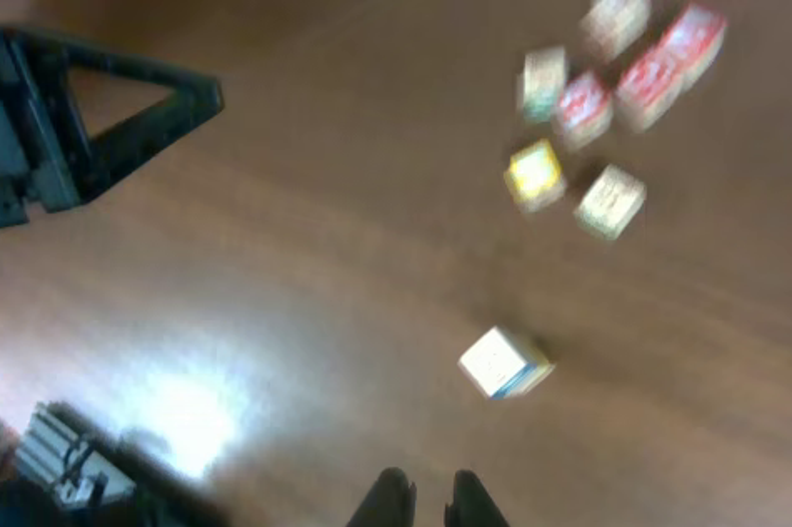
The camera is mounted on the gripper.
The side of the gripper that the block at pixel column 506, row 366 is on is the right.
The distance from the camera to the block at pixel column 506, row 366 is 14.9 in.
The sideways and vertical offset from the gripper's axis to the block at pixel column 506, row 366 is 2.1 in right and 5.1 in down.
